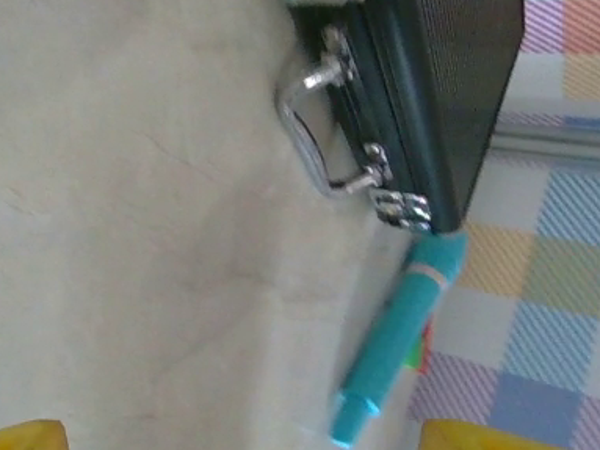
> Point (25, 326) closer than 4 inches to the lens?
No
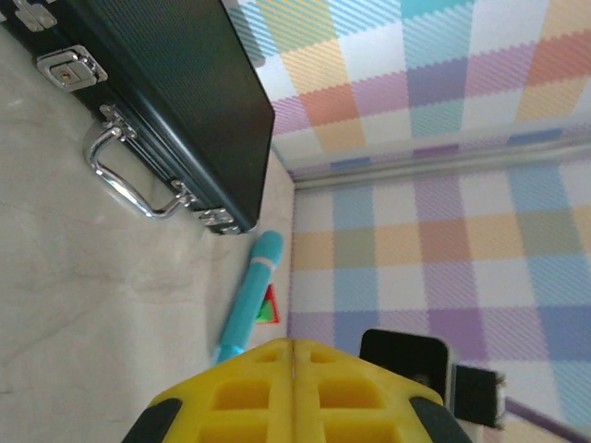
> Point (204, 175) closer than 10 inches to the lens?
No
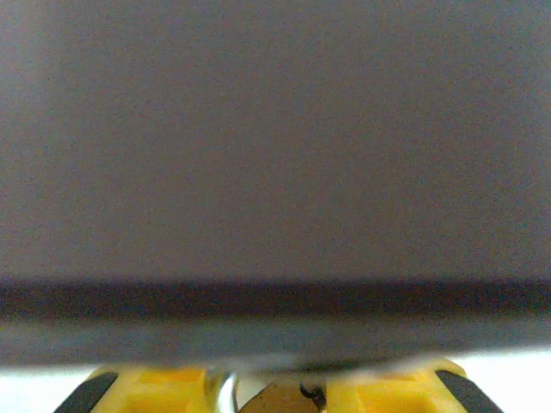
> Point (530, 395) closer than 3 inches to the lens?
No
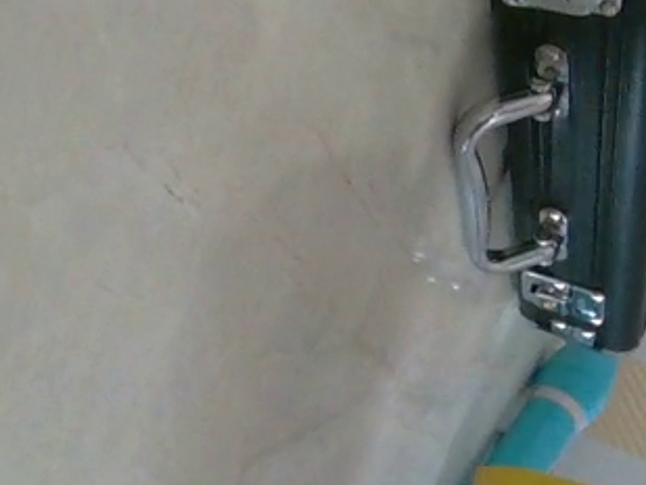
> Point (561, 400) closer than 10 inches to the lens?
No
